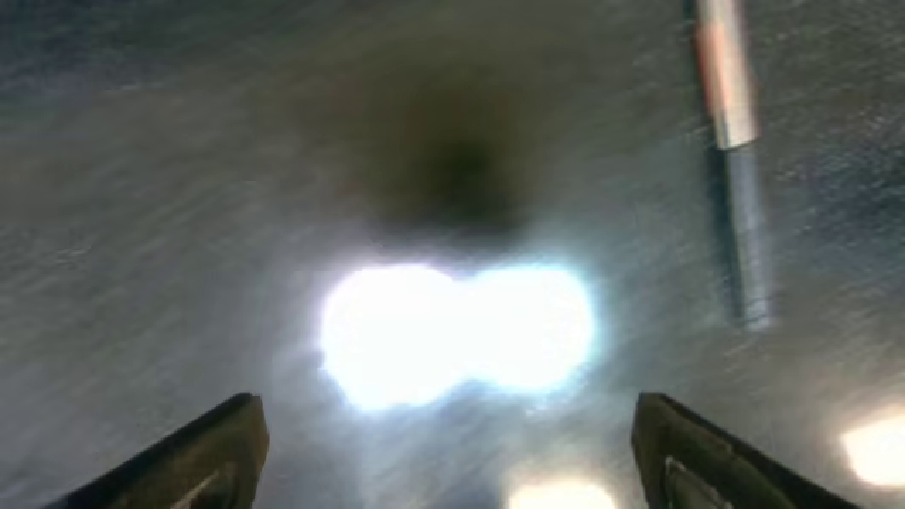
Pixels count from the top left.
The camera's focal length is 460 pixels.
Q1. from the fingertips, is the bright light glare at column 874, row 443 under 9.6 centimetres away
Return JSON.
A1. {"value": false}

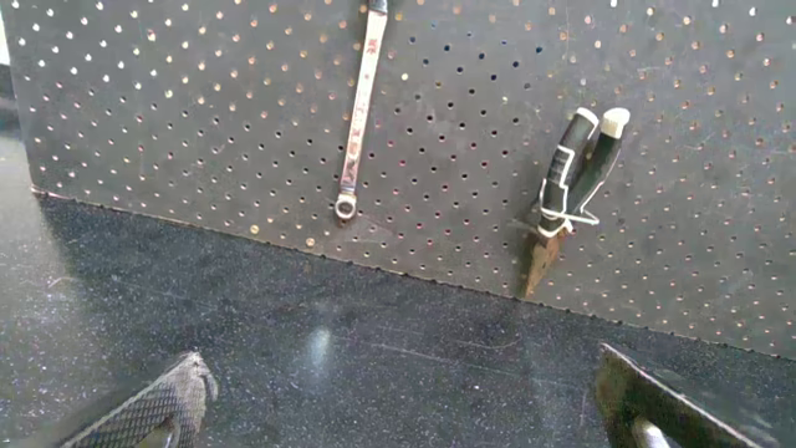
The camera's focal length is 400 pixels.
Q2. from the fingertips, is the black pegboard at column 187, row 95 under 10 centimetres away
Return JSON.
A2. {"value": false}

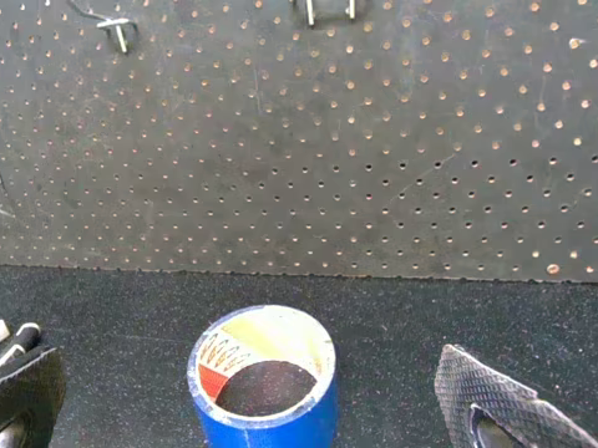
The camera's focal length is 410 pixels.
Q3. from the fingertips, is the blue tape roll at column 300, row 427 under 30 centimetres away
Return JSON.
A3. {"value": true}

